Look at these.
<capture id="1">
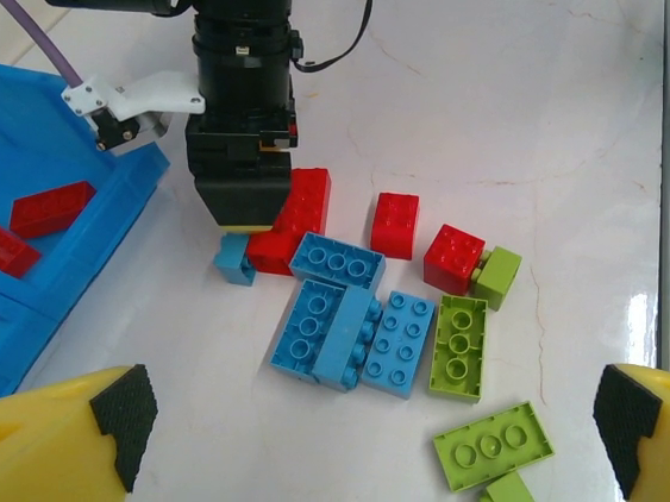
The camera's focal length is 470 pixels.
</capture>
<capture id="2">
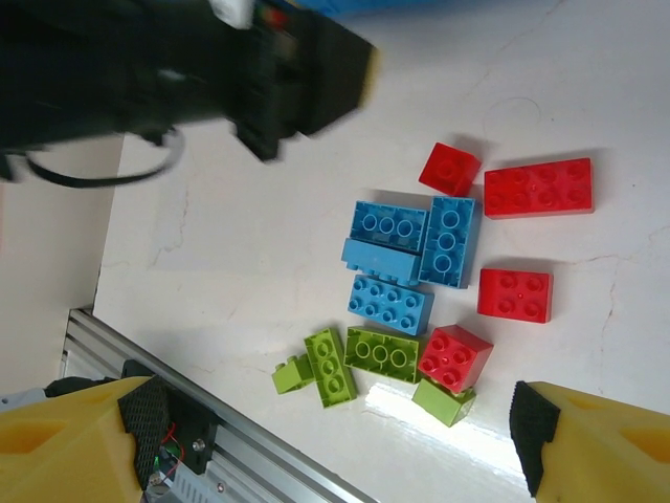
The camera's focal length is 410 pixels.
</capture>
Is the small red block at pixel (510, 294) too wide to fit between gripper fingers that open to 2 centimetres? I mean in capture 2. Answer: yes
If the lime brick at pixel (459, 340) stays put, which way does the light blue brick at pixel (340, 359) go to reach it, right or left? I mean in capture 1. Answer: right
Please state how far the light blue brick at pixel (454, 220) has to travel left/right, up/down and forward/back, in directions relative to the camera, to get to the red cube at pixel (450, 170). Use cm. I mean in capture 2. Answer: left by 0.3 centimetres / up by 3.6 centimetres / back by 0.1 centimetres
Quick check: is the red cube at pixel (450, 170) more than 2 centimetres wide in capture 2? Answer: yes
